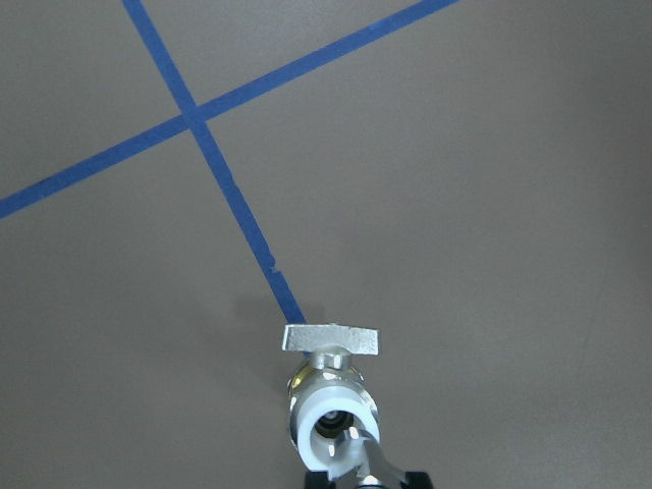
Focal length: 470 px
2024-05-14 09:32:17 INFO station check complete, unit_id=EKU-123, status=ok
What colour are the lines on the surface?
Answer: Blue
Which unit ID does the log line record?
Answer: The log line records the unit ID EKU-123.
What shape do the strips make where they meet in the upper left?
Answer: A cross
Depth to the point at (360, 449), please. Answer in mm. No need to be exact. Format: JSON
Answer: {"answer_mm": 165}
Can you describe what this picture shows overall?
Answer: A plain grey surface is seen from above, with strips of tape crossing near the upper left. Near the bottom centre is a metal fitting with a flat handle and a white ring around its opening. Part of what looks like a gripper shows at the bottom edge.
